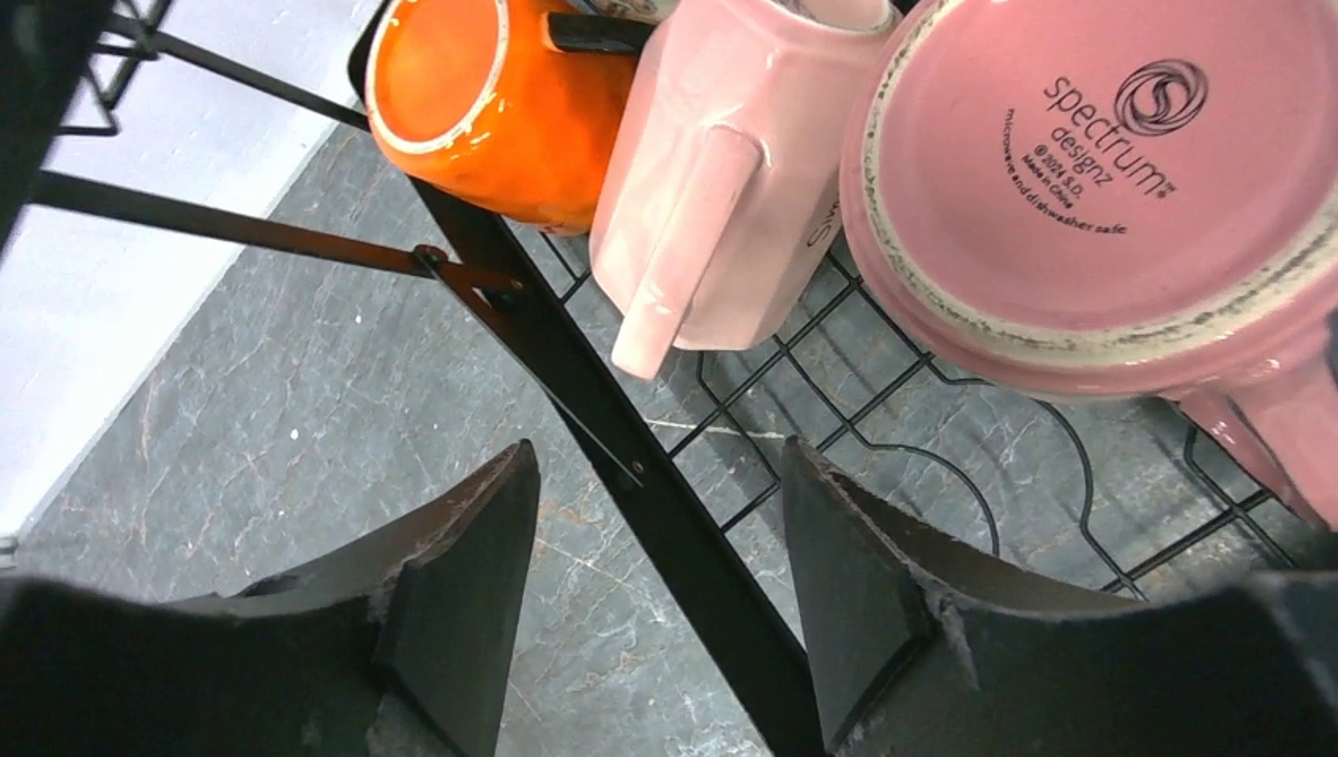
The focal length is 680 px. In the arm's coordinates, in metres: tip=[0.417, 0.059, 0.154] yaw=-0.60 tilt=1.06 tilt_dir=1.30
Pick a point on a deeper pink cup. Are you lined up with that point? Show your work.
Deeper pink cup: at (1105, 175)
Spot straight below the gripper: (844, 448)
Offset right in the picture ≈ 0.085 m
Offset up in the picture ≈ 0.047 m
Picture right, in the arm's axes = (cos(yaw), sin(yaw)) = (cos(-0.60), sin(-0.60)) = (0.825, -0.565)
Picture up, in the arm's axes = (-sin(yaw), cos(yaw)) = (0.565, 0.825)
Move = offset right * picture right + offset up * picture up = 0.085 * (0.825, -0.565) + 0.047 * (0.565, 0.825) = (0.097, -0.009) m
New position = tip + move = (0.417, 0.059) + (0.097, -0.009) = (0.514, 0.050) m
Distance to move = sqrt(0.097^2 + (-0.009)^2) = 0.097 m
Lined up (within 0.02 m)? 0.097 >= 0.02, so no
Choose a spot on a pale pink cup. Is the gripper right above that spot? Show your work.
Pale pink cup: at (728, 207)
Spot straight below the gripper: (844, 448)
Offset right in the picture ≈ 0.000 m
Offset up in the picture ≈ 0.067 m
Picture right, in the arm's axes = (cos(yaw), sin(yaw)) = (cos(-0.60), sin(-0.60)) = (0.825, -0.565)
Picture up, in the arm's axes = (-sin(yaw), cos(yaw)) = (0.565, 0.825)
Move = offset right * picture right + offset up * picture up = 0.000 * (0.825, -0.565) + 0.067 * (0.565, 0.825) = (0.038, 0.055) m
New position = tip + move = (0.417, 0.059) + (0.038, 0.055) = (0.455, 0.114) m
Distance to move = sqrt(0.038^2 + 0.055^2) = 0.067 m
Lined up (within 0.02 m)? 0.067 >= 0.02, so no
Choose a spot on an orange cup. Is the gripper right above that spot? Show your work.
Orange cup: at (491, 95)
Spot straight below the gripper: (844, 448)
Offset right in the picture ≈ -0.081 m
Offset up in the picture ≈ 0.117 m
Picture right, in the arm's axes = (cos(yaw), sin(yaw)) = (cos(-0.60), sin(-0.60)) = (0.825, -0.565)
Picture up, in the arm's axes = (-sin(yaw), cos(yaw)) = (0.565, 0.825)
Move = offset right * picture right + offset up * picture up = -0.081 * (0.825, -0.565) + 0.117 * (0.565, 0.825) = (-0.001, 0.142) m
New position = tip + move = (0.417, 0.059) + (-0.001, 0.142) = (0.416, 0.201) m
Distance to move = sqrt((-0.001)^2 + 0.142^2) = 0.142 m
Lined up (within 0.02 m)? 0.142 >= 0.02, so no
